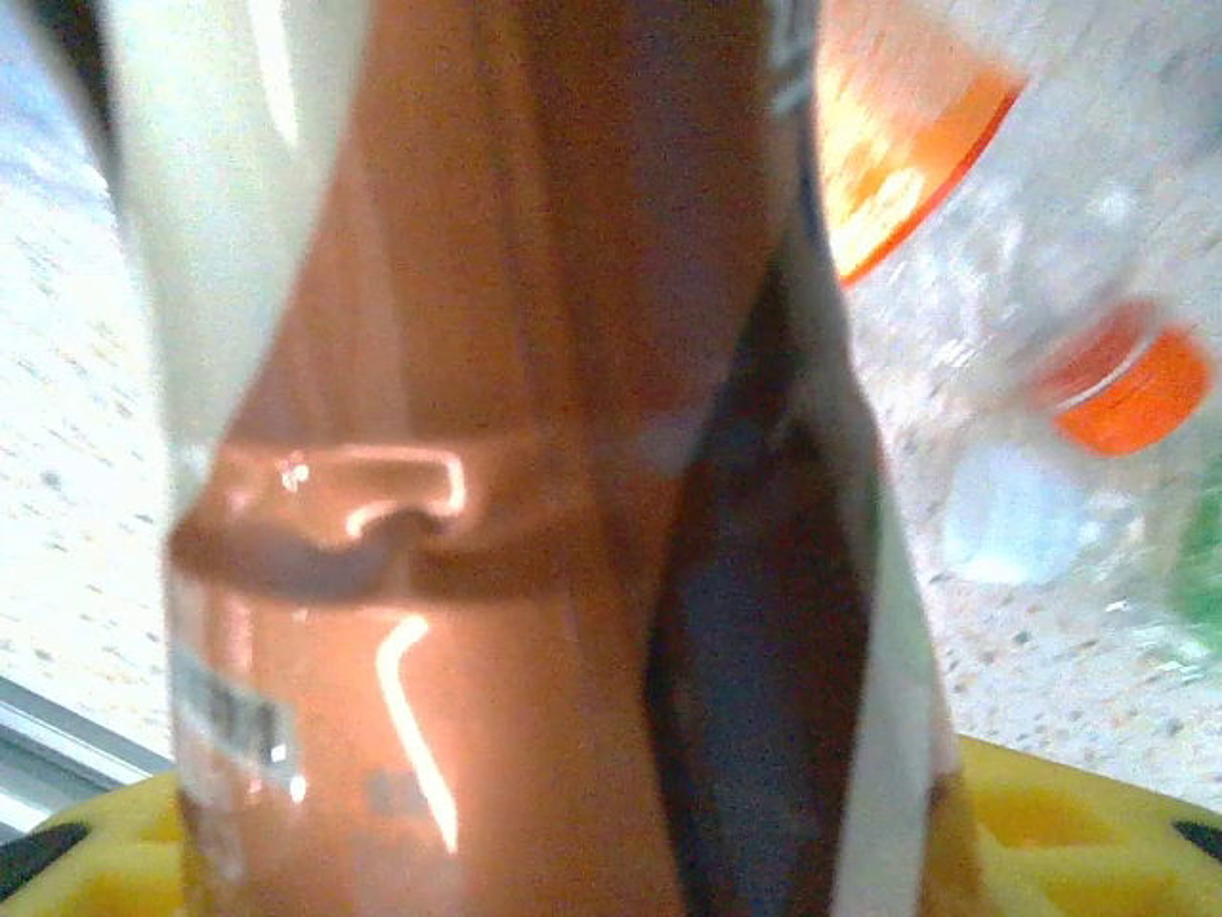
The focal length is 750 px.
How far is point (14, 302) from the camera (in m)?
0.198
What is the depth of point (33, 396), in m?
0.203
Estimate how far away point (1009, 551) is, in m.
0.197
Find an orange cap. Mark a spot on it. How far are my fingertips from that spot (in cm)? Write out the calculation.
Where the fingertips would meet: pixel (624, 743), depth ≈ 9.3 cm
Orange cap: pixel (1121, 383), depth ≈ 14.6 cm
Ahead = object depth − fingertip depth = 14.6 − 9.3 = 5.3 cm
Right of the fingertips ≈ 9.9 cm
Down from the fingertips ≈ -5.1 cm
Distance = √(ahead² + right² + down²) = √(5.3² + 9.9² + (-5.1)²) = 12.3 cm
